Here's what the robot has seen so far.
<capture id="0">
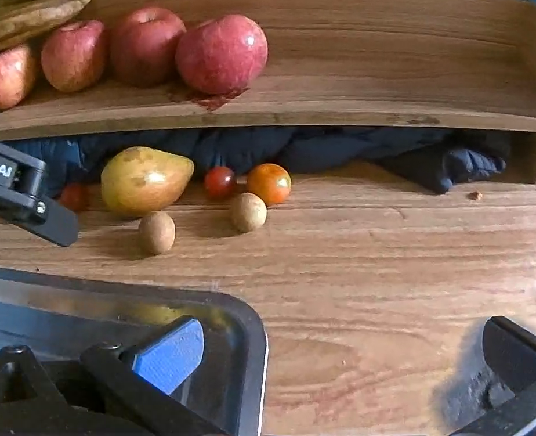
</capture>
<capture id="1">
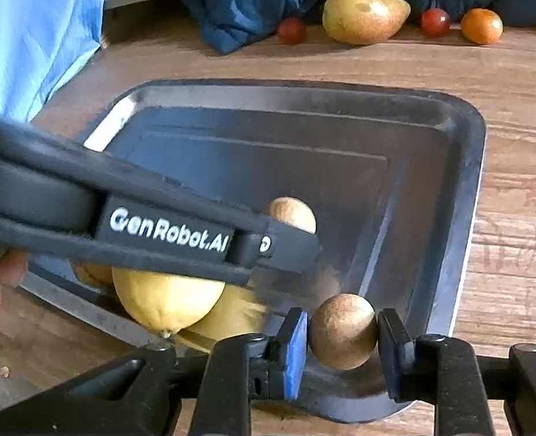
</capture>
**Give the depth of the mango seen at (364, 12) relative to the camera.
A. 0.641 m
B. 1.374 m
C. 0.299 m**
C. 0.299 m

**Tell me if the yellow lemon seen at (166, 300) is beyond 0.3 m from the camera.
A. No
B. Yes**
A. No

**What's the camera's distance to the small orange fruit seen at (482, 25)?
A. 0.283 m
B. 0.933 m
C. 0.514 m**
A. 0.283 m

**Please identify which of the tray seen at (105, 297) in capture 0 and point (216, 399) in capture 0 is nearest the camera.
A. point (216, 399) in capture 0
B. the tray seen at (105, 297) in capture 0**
A. point (216, 399) in capture 0

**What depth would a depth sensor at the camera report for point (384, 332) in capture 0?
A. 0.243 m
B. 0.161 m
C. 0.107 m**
A. 0.243 m

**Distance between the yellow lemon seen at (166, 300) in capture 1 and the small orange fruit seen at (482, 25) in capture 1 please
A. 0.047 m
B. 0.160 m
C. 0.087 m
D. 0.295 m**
D. 0.295 m

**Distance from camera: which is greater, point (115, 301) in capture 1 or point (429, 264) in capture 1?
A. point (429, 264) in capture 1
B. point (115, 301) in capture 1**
B. point (115, 301) in capture 1

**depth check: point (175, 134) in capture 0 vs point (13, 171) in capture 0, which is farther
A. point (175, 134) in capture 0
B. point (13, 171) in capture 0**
A. point (175, 134) in capture 0

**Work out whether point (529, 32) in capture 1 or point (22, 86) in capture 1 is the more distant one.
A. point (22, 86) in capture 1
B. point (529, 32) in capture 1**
A. point (22, 86) in capture 1

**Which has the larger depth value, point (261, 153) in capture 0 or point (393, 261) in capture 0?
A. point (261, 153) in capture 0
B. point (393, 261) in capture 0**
A. point (261, 153) in capture 0

